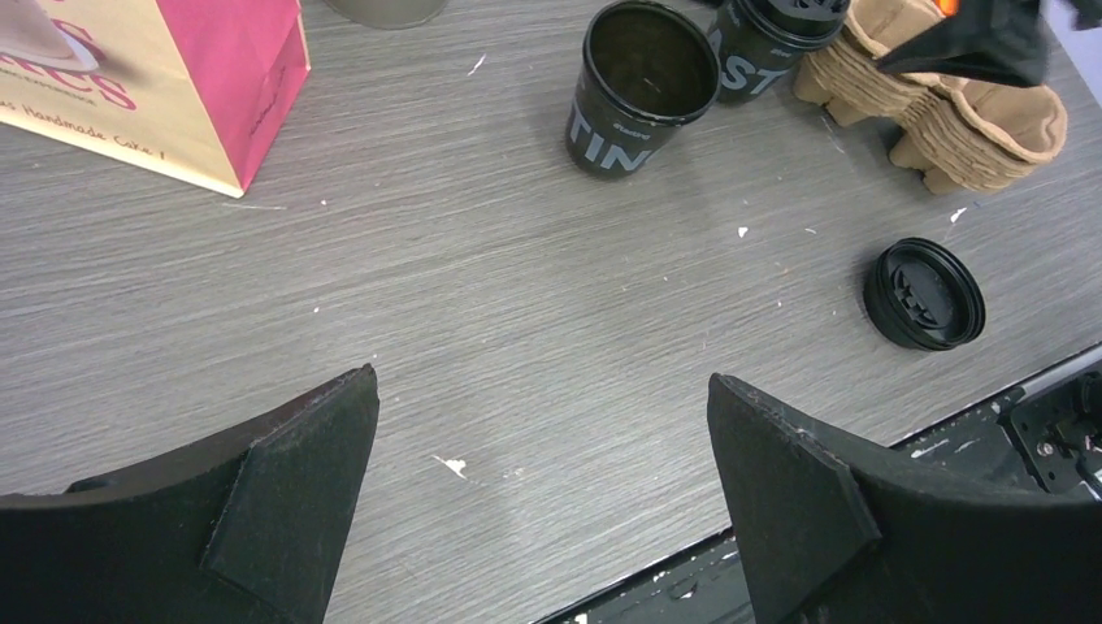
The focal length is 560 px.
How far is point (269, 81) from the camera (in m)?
0.332
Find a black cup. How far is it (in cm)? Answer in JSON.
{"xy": [649, 83], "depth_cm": 39.2}
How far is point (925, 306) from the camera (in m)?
0.437
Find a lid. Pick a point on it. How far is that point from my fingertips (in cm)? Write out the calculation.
Where the fingertips would meet: pixel (541, 383), depth ~ 14.9 cm
Lid: pixel (924, 299), depth ~ 44.5 cm
Forward = object depth - fingertip depth = 44.5 - 14.9 = 29.6 cm
Right of the fingertips ~ 30.1 cm
Down from the fingertips ~ -3.1 cm
Distance = sqrt(forward**2 + right**2 + down**2) = sqrt(29.6**2 + 30.1**2 + (-3.1)**2) = 42.3 cm
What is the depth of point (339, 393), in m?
0.123
